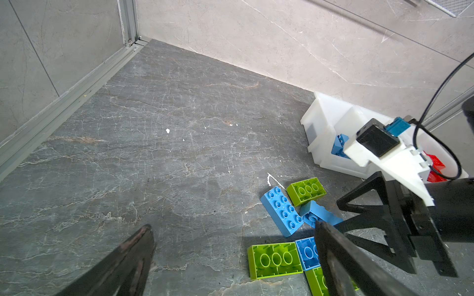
[request] If the gripper heads right from where it is now, is it moving away from the blue brick at 288,221?
[1] No [2] Yes
[reply] 1
[request] which is further from the gripper's fingertips, the green brick at 274,259 or the small green lego at 316,281? pick one.
[1] the green brick [2] the small green lego
[reply] 2
[request] Would the fingertips overshoot the blue brick at 288,221 if the gripper advanced 0.05 m?
[1] No [2] Yes
[reply] 1
